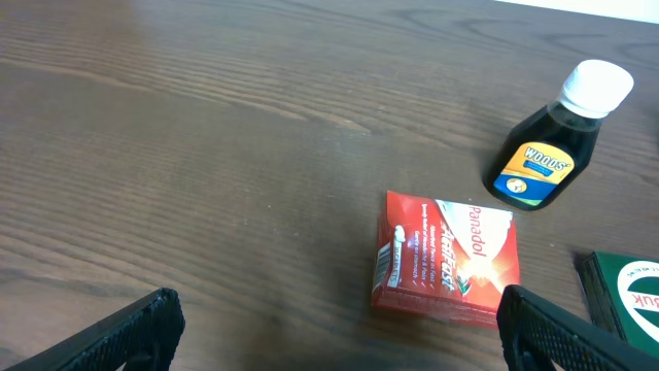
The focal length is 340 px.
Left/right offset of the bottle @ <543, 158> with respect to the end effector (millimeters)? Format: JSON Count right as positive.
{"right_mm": 142}
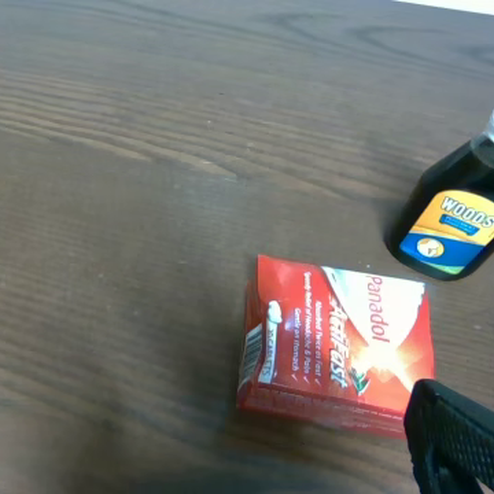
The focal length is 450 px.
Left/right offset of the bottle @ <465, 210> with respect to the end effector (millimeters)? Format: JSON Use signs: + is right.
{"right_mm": 142}
